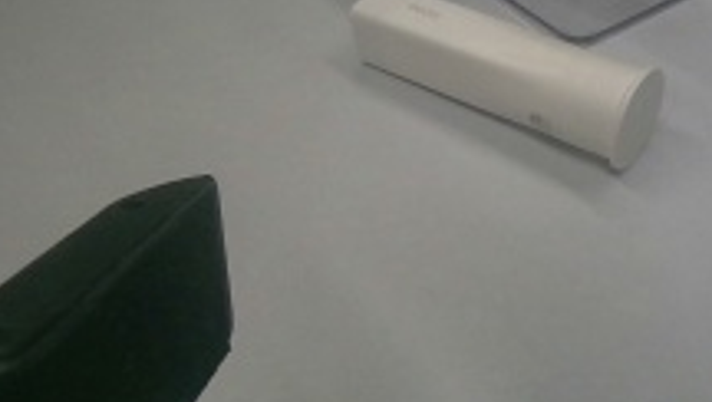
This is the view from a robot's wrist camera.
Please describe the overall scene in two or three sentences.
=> A long, white, roughly cylindrical object with a flat round end lies on a plain, light grey surface towards the upper right. A dark green, angular object extends into view from the lower left, and part of a flat object with a dark edge is visible at the top right. The middle of the surface is empty.
Estimate the camera's range to the spot at 641,113.
=> 17 cm
camera to the tube @ 505,67 distance pls
=> 18 cm
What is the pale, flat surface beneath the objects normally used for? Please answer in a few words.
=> Supporting objects placed on it.
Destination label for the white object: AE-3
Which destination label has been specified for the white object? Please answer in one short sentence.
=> The specified destination label is AE-3.
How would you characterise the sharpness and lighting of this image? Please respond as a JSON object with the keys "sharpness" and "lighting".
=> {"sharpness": "soft and slightly blurry", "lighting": "dim and diffuse"}
Need depth of the spot at 337,261 from the camera.
=> 17 cm
